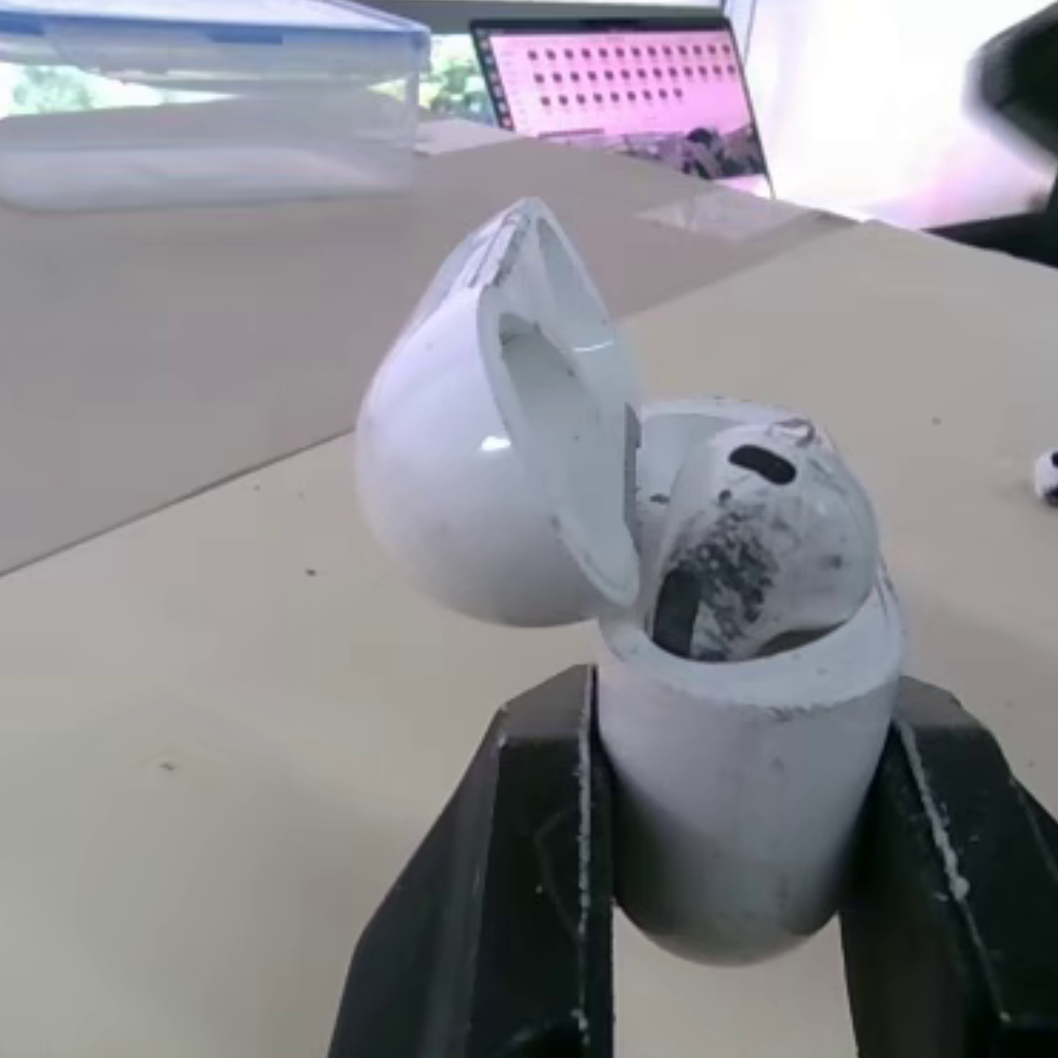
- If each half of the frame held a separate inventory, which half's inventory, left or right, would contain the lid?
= left
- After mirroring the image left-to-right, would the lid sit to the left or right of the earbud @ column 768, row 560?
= right
